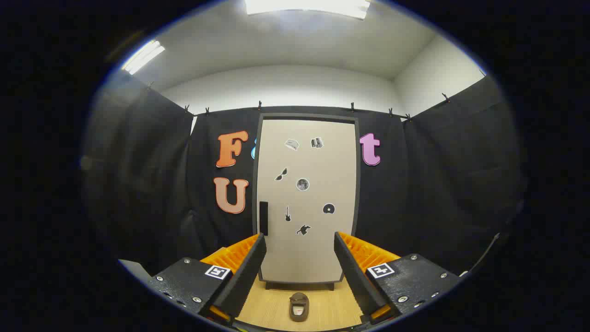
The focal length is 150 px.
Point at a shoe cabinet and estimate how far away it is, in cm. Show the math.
Position in the image: (306, 198)
Opposite edges: (256, 199), (358, 202)
Span in the image = √((358 - 256)² + (202 - 199)²) = 102 px
Physical span ≈ 36.3 cm
Depth = focal length × physical span / span in the image = 150 × 36.3 / 102 = 53.4 cm
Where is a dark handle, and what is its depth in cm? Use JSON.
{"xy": [263, 217], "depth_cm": 48.3}
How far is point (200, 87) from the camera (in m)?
1.657
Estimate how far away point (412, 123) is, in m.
0.928
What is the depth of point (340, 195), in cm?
51.0
